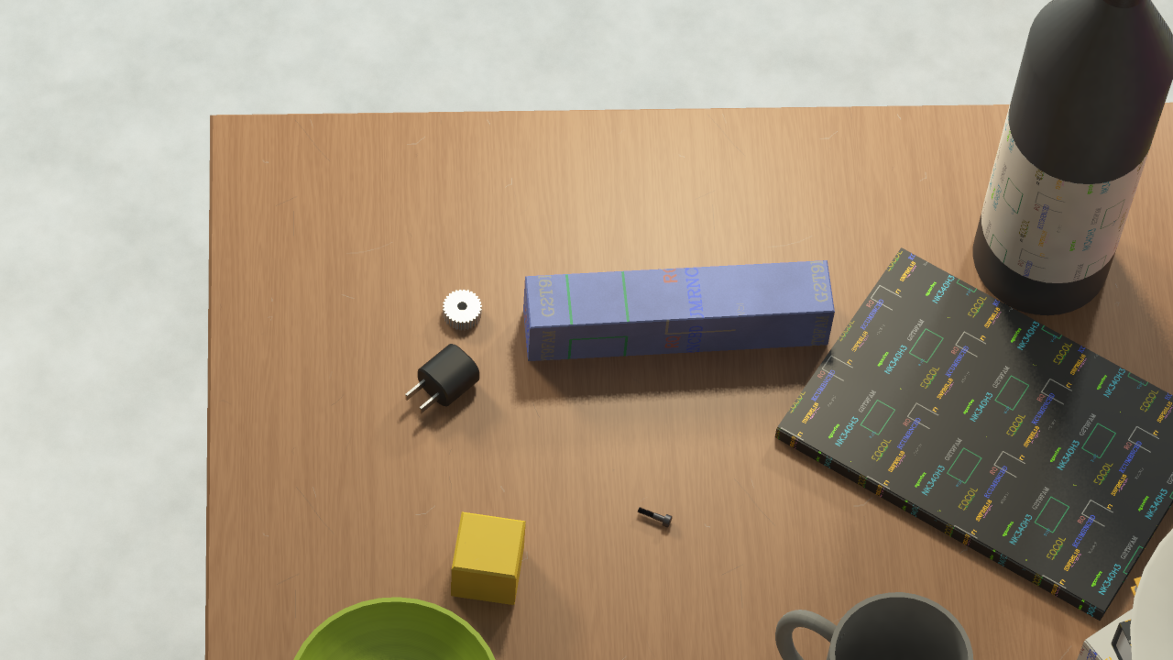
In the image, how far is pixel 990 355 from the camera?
2.23 metres

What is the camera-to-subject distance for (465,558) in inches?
83.02

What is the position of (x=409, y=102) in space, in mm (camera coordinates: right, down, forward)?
(-161, -206, 3225)

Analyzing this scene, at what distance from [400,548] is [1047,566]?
392 mm

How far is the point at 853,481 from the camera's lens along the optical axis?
219.0cm

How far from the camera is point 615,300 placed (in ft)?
7.21

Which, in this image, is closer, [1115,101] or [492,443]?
[1115,101]

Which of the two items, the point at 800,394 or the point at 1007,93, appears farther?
the point at 1007,93

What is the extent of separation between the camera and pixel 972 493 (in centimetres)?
217.6

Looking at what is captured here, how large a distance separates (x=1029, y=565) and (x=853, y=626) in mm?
164

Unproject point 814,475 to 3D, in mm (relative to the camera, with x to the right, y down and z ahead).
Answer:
(140, 90, 2191)

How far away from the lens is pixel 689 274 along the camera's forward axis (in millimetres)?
2210

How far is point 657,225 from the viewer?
2.28 meters

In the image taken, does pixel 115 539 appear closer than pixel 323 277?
No

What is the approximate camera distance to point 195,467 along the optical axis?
3.03m

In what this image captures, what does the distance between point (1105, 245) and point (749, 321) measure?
0.739 ft

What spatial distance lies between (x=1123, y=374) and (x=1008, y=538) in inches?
5.54
